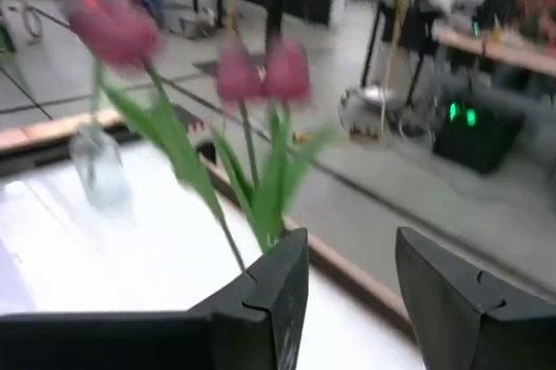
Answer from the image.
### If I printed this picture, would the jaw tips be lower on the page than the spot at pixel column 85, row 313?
No.

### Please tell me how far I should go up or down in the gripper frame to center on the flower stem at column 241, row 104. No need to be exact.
It's 3 centimetres up in the gripper's frame.

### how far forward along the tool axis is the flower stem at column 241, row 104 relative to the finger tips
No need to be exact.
14 centimetres more.

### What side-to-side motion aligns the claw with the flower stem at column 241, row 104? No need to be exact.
Should be 7 centimetres left.

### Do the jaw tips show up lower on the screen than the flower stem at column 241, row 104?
Yes.

